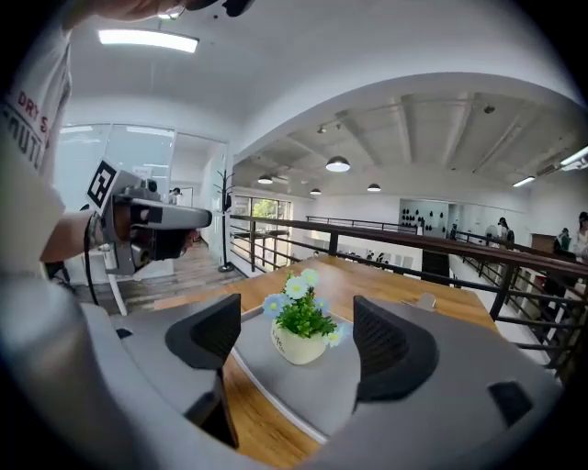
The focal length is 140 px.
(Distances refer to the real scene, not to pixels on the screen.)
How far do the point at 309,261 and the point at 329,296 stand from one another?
39.4 centimetres

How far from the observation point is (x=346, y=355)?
228 millimetres

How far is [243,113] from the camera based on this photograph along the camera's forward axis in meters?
2.122

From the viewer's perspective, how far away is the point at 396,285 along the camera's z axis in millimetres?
552

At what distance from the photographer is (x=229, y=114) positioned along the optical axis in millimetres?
2062

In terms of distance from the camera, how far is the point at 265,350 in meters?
0.240

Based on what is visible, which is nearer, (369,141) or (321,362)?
(321,362)

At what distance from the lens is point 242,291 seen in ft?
1.567

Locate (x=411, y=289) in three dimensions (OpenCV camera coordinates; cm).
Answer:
(52.3, 25.4, 49.7)

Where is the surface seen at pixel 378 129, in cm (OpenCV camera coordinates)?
(231.7, -286.6, 298.8)

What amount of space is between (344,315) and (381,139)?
4966 mm

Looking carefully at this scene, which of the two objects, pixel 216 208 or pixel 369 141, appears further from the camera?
pixel 369 141

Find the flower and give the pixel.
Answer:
(300, 324)

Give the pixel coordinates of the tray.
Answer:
[322,390]

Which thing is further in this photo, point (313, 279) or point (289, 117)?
point (289, 117)

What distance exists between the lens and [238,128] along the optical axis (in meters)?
2.215

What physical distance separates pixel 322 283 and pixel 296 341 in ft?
1.338

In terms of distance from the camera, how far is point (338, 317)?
1.119 ft

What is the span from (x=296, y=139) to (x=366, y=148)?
7.757ft
